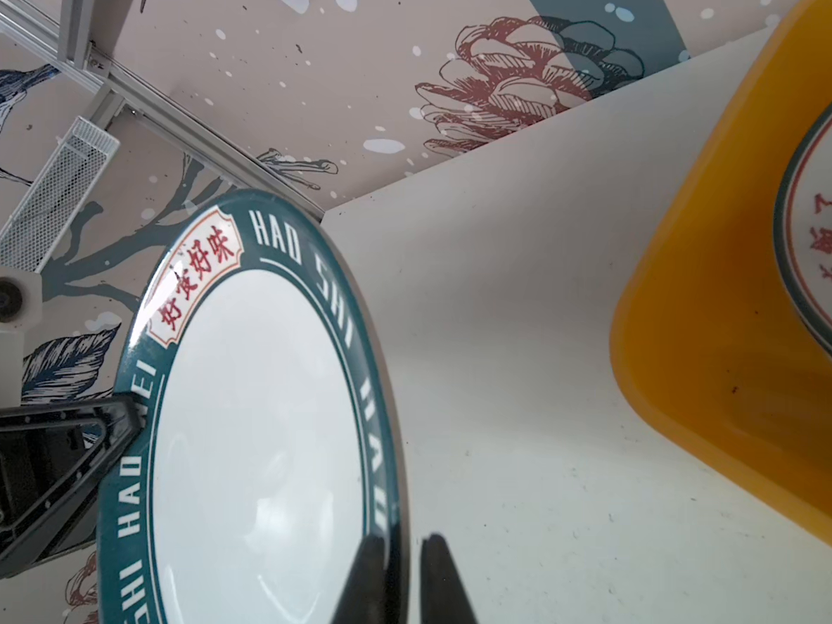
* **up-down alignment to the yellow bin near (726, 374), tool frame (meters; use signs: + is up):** -0.07
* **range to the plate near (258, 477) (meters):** 0.16
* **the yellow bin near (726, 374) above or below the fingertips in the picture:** above
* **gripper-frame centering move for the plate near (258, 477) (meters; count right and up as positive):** [-0.05, -0.04]
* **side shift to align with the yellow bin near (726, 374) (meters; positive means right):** +0.18
